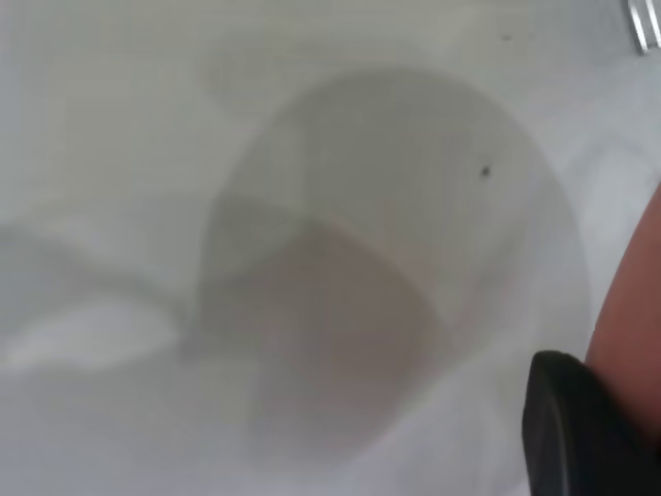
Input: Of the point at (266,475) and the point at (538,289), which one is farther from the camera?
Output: point at (538,289)
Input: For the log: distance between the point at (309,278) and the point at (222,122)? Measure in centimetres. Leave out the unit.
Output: 6.2
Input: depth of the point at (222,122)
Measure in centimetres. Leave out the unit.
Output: 21.2
